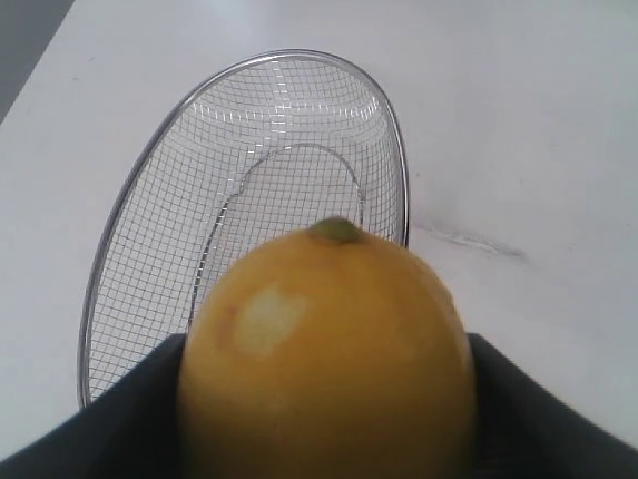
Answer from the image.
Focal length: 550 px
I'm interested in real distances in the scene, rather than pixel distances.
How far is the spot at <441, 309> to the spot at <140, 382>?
53 mm
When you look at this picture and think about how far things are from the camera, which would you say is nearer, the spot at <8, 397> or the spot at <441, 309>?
The spot at <441, 309>
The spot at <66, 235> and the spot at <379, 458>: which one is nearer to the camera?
The spot at <379, 458>
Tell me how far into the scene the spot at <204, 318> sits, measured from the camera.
98 mm
